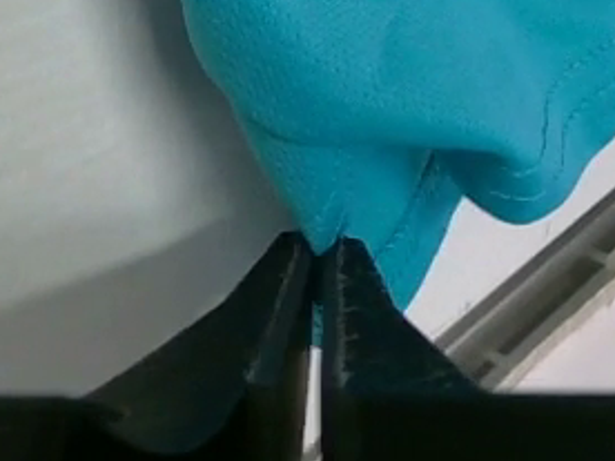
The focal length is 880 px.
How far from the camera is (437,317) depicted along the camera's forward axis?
0.721ft

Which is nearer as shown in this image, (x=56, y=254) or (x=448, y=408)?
(x=448, y=408)

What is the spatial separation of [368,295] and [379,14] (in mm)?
60

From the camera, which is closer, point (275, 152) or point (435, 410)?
point (435, 410)

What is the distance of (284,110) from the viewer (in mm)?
138

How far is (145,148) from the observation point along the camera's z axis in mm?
143

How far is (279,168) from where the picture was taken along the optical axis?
0.477 feet

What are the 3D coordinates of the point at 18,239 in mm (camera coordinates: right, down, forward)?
(-43, 1, 134)

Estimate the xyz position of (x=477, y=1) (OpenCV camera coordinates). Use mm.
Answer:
(34, -46, 171)

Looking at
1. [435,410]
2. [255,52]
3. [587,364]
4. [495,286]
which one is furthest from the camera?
[587,364]

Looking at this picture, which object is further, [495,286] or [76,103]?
[495,286]

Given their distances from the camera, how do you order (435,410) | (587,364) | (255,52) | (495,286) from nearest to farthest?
1. (435,410)
2. (255,52)
3. (495,286)
4. (587,364)

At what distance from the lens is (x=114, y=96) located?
0.445 feet

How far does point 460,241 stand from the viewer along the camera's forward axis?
0.21 meters

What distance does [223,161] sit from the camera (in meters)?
0.15

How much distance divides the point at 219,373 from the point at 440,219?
109 millimetres

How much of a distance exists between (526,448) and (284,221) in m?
0.14

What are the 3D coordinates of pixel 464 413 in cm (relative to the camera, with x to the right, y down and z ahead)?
(0.6, 0.7, 3.4)

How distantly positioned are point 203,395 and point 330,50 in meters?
0.07

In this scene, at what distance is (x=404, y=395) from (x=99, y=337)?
0.12m

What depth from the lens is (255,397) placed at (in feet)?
0.27

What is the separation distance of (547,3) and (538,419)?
0.552 feet

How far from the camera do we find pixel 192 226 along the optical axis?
0.16 metres
